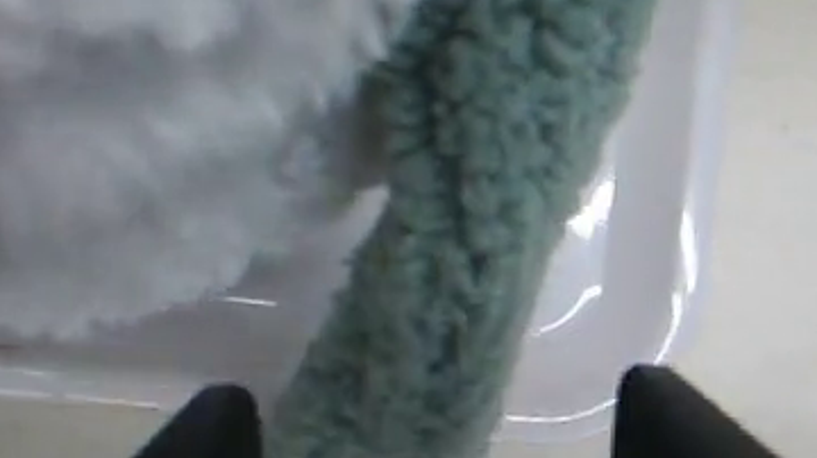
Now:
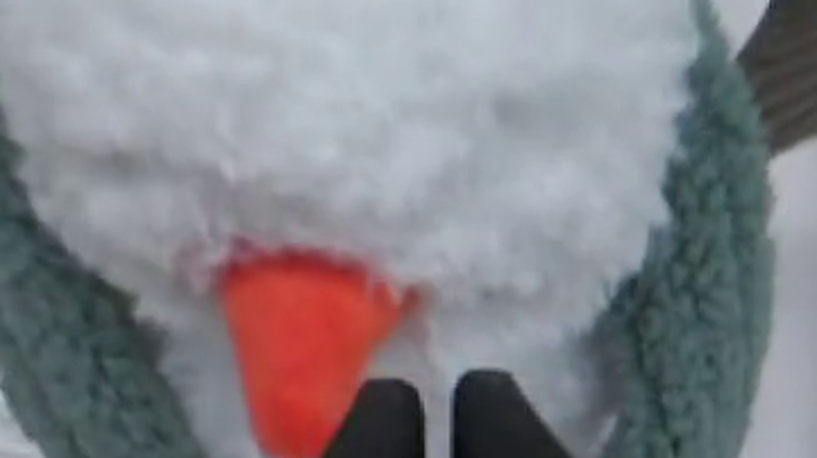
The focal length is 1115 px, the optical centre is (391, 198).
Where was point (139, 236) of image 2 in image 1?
out of view
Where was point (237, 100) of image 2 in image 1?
out of view
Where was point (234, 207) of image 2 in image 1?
out of view
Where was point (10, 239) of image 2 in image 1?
out of view
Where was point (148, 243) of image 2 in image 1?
out of view
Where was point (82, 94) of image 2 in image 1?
out of view
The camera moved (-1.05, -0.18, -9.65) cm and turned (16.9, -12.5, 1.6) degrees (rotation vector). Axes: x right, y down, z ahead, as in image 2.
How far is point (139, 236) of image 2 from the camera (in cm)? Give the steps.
Same point in image 1: out of view, so can't triangulate
Estimated depth ≈ 16.4 cm
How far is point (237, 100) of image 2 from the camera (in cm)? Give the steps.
Same point in image 1: out of view, so can't triangulate
Estimated depth ≈ 14.8 cm
